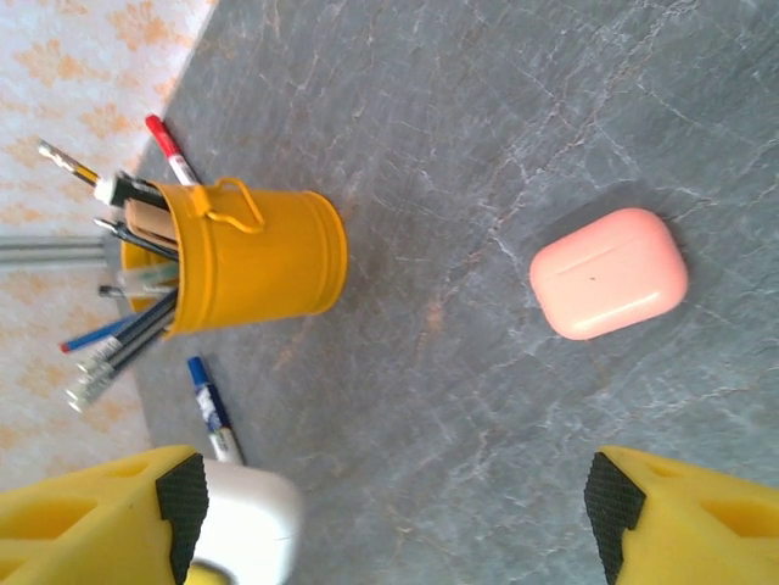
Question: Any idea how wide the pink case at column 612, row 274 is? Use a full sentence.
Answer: The physical width of the pink case at column 612, row 274 comes out to 2.3 inches.

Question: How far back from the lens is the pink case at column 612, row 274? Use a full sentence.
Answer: From the viewpoint of this photo, the pink case at column 612, row 274 is 7.4 inches away.

